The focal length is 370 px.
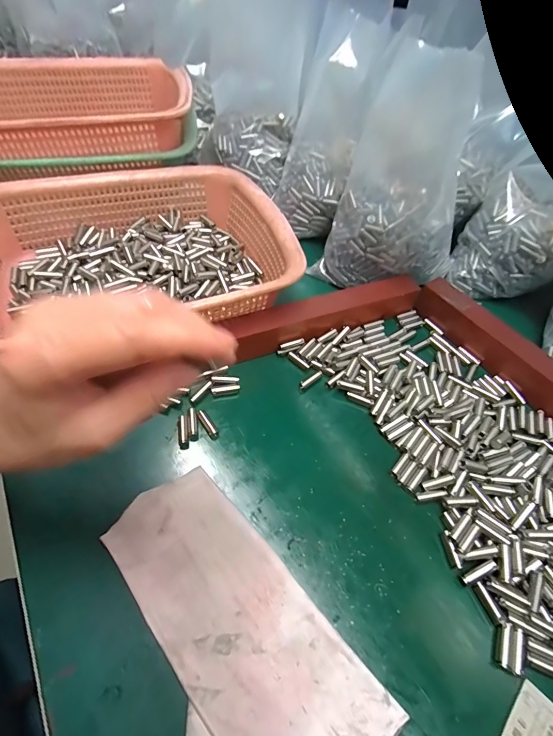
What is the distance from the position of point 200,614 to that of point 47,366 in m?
0.188

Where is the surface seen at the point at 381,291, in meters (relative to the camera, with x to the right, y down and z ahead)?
(0.107, -0.077, 0.371)

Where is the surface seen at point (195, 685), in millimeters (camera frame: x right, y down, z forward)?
(-46, 181, 208)

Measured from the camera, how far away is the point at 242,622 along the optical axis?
0.228m

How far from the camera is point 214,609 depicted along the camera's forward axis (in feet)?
0.757

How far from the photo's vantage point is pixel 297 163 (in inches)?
16.62

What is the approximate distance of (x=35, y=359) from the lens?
12.5 cm

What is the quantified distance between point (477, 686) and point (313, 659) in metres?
0.099

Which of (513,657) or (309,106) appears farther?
(309,106)

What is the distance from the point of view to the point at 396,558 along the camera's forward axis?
25.9cm

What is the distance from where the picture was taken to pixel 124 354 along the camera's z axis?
129mm

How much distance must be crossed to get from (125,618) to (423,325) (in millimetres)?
363

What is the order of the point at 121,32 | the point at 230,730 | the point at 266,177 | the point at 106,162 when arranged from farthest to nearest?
the point at 121,32
the point at 266,177
the point at 106,162
the point at 230,730

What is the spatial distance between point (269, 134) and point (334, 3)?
13.8cm

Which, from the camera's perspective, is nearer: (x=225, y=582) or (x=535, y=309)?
(x=225, y=582)

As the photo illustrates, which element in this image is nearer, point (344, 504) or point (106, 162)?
point (344, 504)

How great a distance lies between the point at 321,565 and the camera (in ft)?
0.830

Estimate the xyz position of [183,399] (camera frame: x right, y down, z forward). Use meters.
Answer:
(-0.081, 0.028, 0.318)

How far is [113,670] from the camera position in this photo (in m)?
0.213

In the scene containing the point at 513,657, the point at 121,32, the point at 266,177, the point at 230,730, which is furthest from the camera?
the point at 121,32

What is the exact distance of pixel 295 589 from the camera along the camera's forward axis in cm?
24.1

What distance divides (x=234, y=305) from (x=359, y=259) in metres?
0.149

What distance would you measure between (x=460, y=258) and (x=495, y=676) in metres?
0.388
